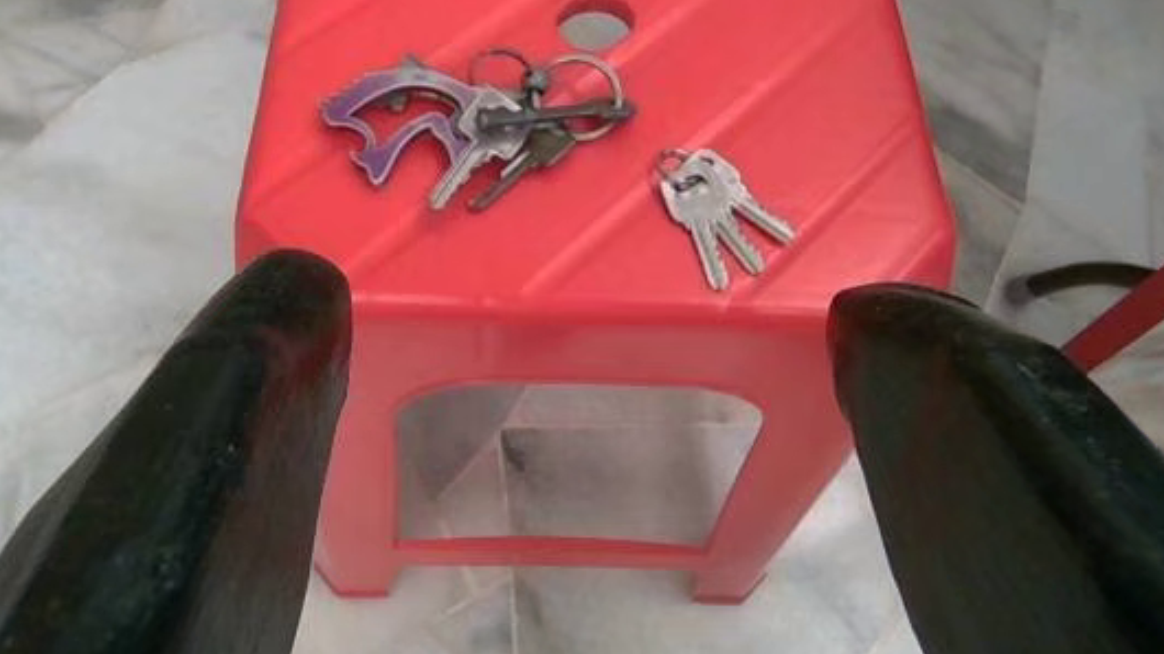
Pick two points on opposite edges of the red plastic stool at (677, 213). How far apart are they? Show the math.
Actual span ≈ 25.1 cm
Endpoints: (240, 205), (949, 218)
Span in the image = √((949 − 240)² + (218 − 205)²) = 709 px
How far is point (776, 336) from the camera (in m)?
0.300
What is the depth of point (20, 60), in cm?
88.6
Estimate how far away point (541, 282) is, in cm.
29.6
